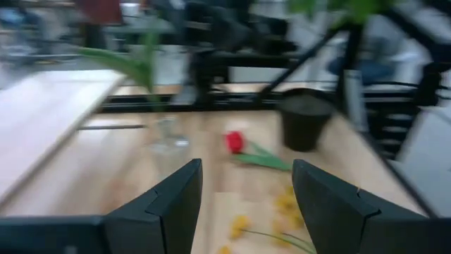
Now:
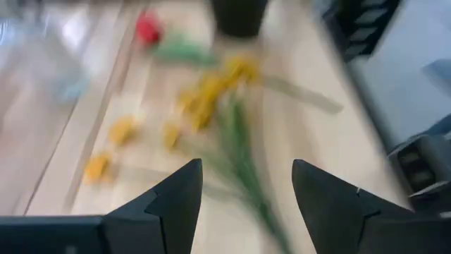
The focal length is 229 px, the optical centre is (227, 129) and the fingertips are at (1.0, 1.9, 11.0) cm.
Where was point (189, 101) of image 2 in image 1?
[285, 203]
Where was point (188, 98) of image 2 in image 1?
[284, 200]
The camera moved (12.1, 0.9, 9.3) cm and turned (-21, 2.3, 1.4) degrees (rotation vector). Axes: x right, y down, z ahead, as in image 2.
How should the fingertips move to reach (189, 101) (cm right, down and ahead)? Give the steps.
Match in image 1: (285, 203)
Lens distortion: small
Without the rotation = (285, 203) rotated by (21, -2.3, -1.4) degrees = (273, 115)
Shift in x = 273 − 189 = 84 px
Pixels from centre = 273 − 227 = 46 px
Depth = (focal length × move right − pixels from centre × move ahead) / shift = (229 × 12.1 − 46 × 9.3) / 84 = (2770.9 − 427.8) / 84 = 2343.1 / 84 = 27.9 cm
Right of the camera = (x − centre x) × depth / focal length = (189 − 227) × 27.9 / 229 = -4.6 cm
Down from the camera = (y − centre y) × depth / focal length = (101 − 129) × 27.9 / 229 = -3.4 cm
From the fingertips = (right, down, depth) − fingertips = (-4.6, -3.4, 27.9) − (1.0, 1.9, 11.0) = (-5.6, -5.3, 16.9) cm
Would closing now pinch that exact spot? no
